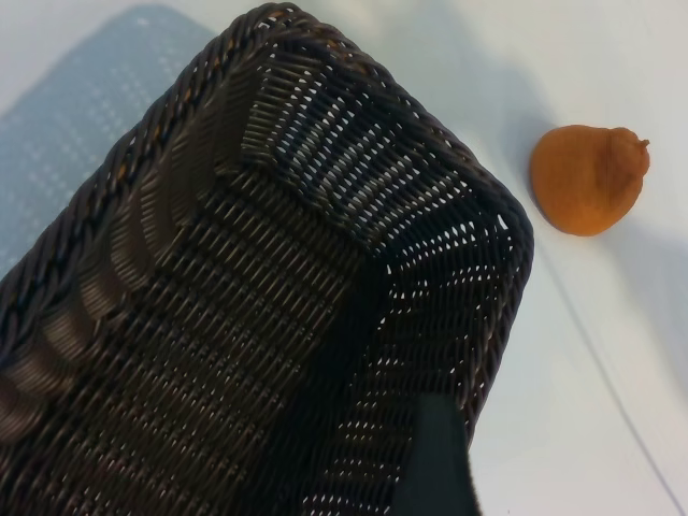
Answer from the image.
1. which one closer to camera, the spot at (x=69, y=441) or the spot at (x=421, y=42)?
the spot at (x=69, y=441)
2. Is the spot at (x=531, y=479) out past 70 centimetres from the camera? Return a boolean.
false
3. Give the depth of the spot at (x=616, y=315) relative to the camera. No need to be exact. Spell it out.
forty centimetres
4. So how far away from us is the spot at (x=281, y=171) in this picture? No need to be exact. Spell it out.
twenty-eight centimetres
